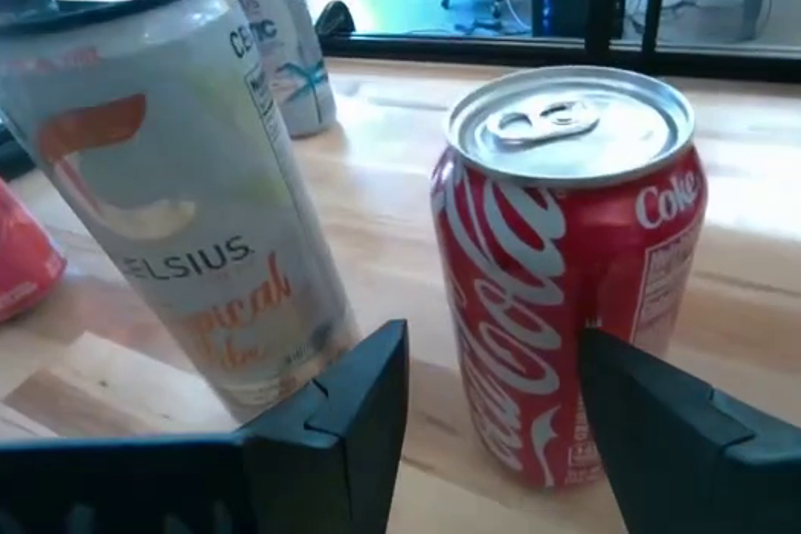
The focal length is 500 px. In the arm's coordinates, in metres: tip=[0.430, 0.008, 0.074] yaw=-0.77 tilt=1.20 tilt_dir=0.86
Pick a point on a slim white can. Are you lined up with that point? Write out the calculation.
Slim white can: pixel (176, 214)
Going straight down, the gripper lands at: (514, 392)
Gap right in the image ≈ -0.073 m
Gap up in the image ≈ 0.024 m
Image right, in the arm's axes = (cos(yaw), sin(yaw)) = (cos(-0.77), sin(-0.77)) = (0.718, -0.696)
Image up, in the arm's axes = (-sin(yaw), cos(yaw)) = (0.696, 0.718)
Move = gap right * image right + gap up * image up = -0.073 * (0.718, -0.696) + 0.024 * (0.696, 0.718) = (-0.036, 0.068) m
Target = tip + move = (0.430, 0.008) + (-0.036, 0.068) = (0.394, 0.076) m
Distance to move = sqrt((-0.036)^2 + 0.068^2) = 0.077 m
Lined up (within 0.02 m)? 0.077 >= 0.02, so no
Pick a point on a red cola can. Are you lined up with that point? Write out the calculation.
Red cola can: pixel (574, 260)
Going straight down, the gripper lands at: (514, 392)
Gap right in the image ≈ 0.014 m
Gap up in the image ≈ 0.003 m
Image right, in the arm's axes = (cos(yaw), sin(yaw)) = (cos(-0.77), sin(-0.77)) = (0.718, -0.696)
Image up, in the arm's axes = (-sin(yaw), cos(yaw)) = (0.696, 0.718)
Move = gap right * image right + gap up * image up = 0.014 * (0.718, -0.696) + 0.003 * (0.696, 0.718) = (0.012, -0.008) m
Target = tip + move = (0.430, 0.008) + (0.012, -0.008) = (0.442, 0.000) m
Distance to move = sqrt(0.012^2 + (-0.008)^2) = 0.014 m
Lined up (within 0.02 m)? 0.014 < 0.02, so yes
